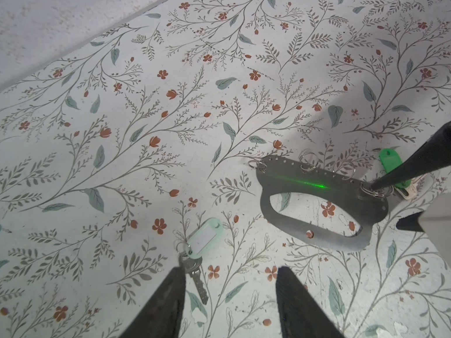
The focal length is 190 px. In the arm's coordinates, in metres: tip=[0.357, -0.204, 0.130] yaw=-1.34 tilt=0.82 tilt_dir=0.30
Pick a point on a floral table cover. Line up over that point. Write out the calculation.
Floral table cover: at (112, 148)
Going straight down, the gripper lands at: (236, 258)
Gap right in the image: about -0.166 m
Gap up in the image: about 0.128 m
Image right, in the arm's axes = (cos(yaw), sin(yaw)) = (cos(-1.34), sin(-1.34)) = (0.229, -0.973)
Image up, in the arm's axes = (-sin(yaw), cos(yaw)) = (0.973, 0.229)
Move = gap right * image right + gap up * image up = -0.166 * (0.229, -0.973) + 0.128 * (0.973, 0.229) = (0.087, 0.191) m
Goal = tip + move = (0.357, -0.204) + (0.087, 0.191) = (0.444, -0.013) m
Distance to move = sqrt(0.087^2 + 0.191^2) = 0.210 m
Lined up before the move (within 0.02 m)? 0.210 >= 0.02, so no
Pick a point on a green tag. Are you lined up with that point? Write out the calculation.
Green tag: at (207, 234)
Going straight down, the gripper lands at: (236, 258)
Gap right in the image: about -0.033 m
Gap up in the image: about 0.023 m
Image right, in the arm's axes = (cos(yaw), sin(yaw)) = (cos(-1.34), sin(-1.34)) = (0.229, -0.973)
Image up, in the arm's axes = (-sin(yaw), cos(yaw)) = (0.973, 0.229)
Move = gap right * image right + gap up * image up = -0.033 * (0.229, -0.973) + 0.023 * (0.973, 0.229) = (0.015, 0.037) m
Goal = tip + move = (0.357, -0.204) + (0.015, 0.037) = (0.372, -0.167) m
Distance to move = sqrt(0.015^2 + 0.037^2) = 0.040 m
Lined up (within 0.02 m)? 0.040 >= 0.02, so no
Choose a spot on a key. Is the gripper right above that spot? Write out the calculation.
Key: at (192, 265)
Going straight down, the gripper lands at: (236, 258)
Gap right in the image: about -0.049 m
Gap up in the image: about -0.007 m
Image right, in the arm's axes = (cos(yaw), sin(yaw)) = (cos(-1.34), sin(-1.34)) = (0.229, -0.973)
Image up, in the arm's axes = (-sin(yaw), cos(yaw)) = (0.973, 0.229)
Move = gap right * image right + gap up * image up = -0.049 * (0.229, -0.973) + (-0.007) * (0.973, 0.229) = (-0.018, 0.046) m
Goal = tip + move = (0.357, -0.204) + (-0.018, 0.046) = (0.339, -0.158) m
Distance to move = sqrt((-0.018)^2 + 0.046^2) = 0.049 m
Lined up (within 0.02 m)? 0.049 >= 0.02, so no
